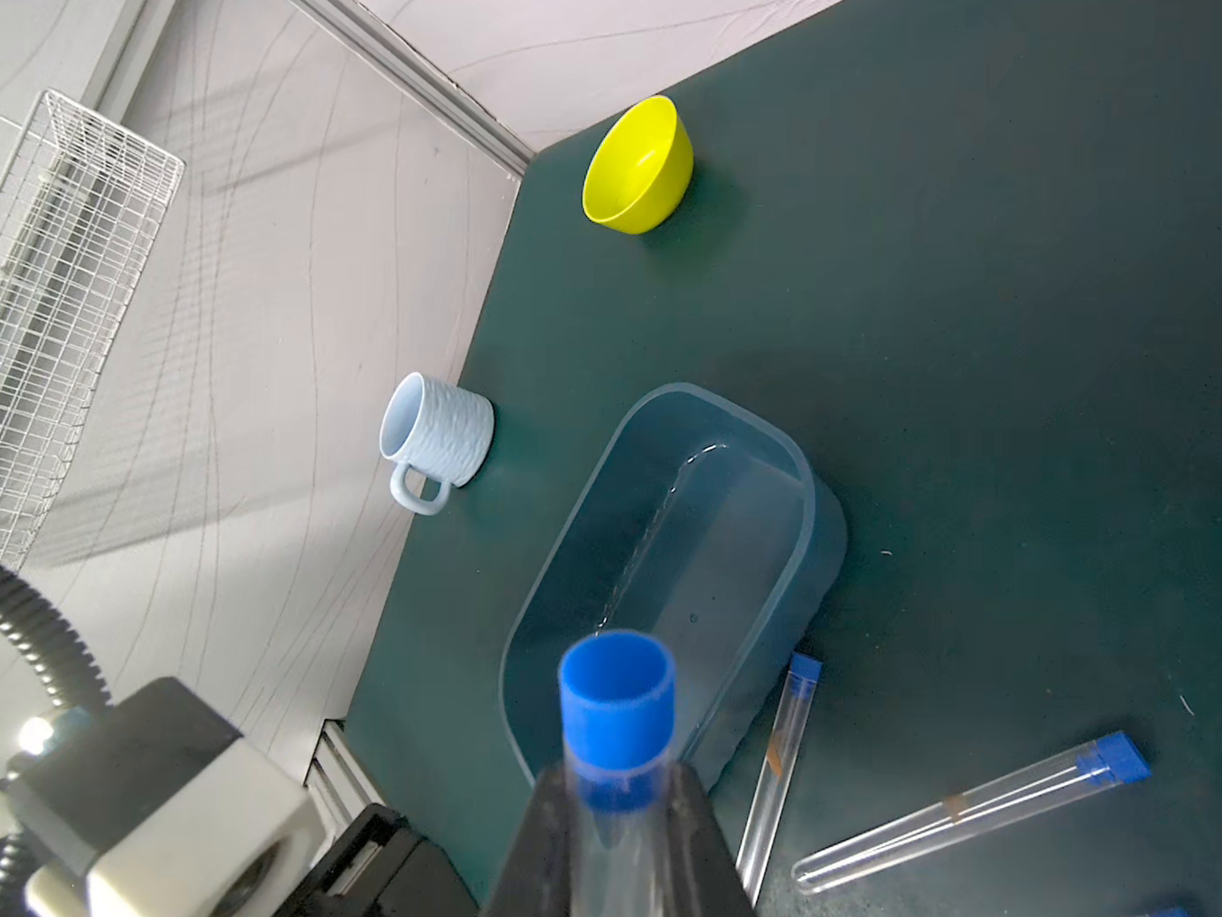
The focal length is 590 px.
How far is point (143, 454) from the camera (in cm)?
59.0
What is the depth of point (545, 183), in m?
0.76
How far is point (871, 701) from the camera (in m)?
0.30
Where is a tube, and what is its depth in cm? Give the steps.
Position in the image: (1104, 762)
Opposite edges: (793, 874), (1139, 752)
Size in the image = √((1139 − 793)² + (874 − 752)²) = 367 px
Actual size ≈ 15.9 cm
Distance from the camera = focal length × actual size ÷ size in the image = 590 × 15.9 ÷ 367 = 25.6 cm
